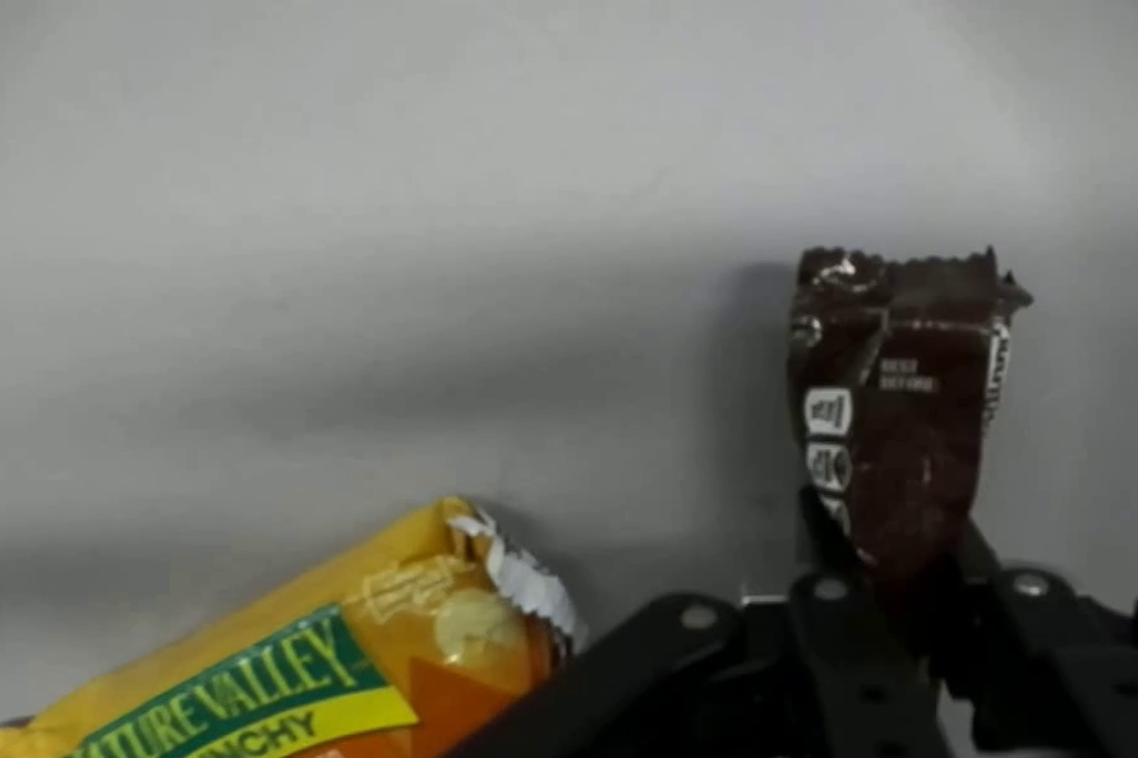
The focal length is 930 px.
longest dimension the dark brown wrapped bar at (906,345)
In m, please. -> Approximately 0.047 meters
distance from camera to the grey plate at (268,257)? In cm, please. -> Approximately 15.5 centimeters
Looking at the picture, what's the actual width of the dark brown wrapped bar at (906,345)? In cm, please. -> Approximately 2.8 centimeters
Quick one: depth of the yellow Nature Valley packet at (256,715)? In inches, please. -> Approximately 6.1 inches
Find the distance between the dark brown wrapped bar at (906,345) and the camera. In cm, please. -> Approximately 12.8 centimeters
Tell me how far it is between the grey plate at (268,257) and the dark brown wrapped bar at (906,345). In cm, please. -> Approximately 10.6 centimeters
